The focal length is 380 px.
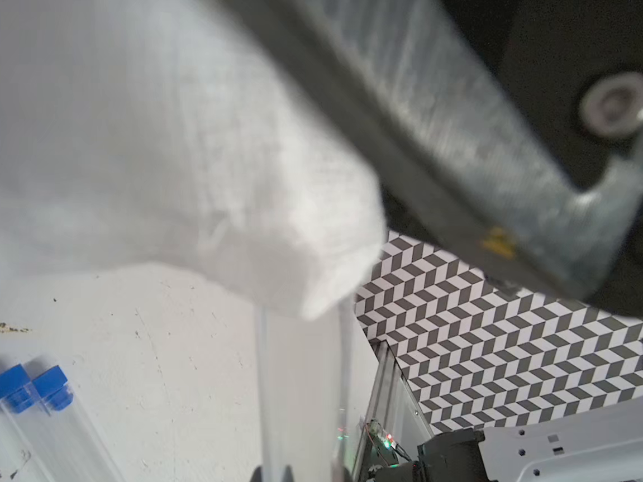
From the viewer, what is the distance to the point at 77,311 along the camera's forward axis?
0.219 meters

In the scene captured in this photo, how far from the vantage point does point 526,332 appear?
0.639 m

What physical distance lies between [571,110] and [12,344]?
244 millimetres

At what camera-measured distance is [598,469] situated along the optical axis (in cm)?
32.2

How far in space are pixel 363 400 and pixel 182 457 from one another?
34.0cm

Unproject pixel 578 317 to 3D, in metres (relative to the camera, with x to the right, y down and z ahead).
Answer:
(0.386, 0.110, 0.614)

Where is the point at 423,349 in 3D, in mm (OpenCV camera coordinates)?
(179, 184, 691)

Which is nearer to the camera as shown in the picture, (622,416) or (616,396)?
(622,416)

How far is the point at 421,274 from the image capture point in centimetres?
66.4

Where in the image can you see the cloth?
(62, 106)

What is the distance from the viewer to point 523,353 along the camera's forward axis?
64.8 centimetres

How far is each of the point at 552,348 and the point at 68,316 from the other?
2.226 feet

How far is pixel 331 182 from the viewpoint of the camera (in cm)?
4.4

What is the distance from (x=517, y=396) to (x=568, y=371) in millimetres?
87

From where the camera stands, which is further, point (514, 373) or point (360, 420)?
point (514, 373)

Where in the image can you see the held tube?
(300, 380)

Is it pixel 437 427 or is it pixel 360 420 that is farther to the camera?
pixel 437 427

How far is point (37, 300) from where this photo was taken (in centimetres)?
20.0

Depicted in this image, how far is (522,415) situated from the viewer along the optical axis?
2.220 ft
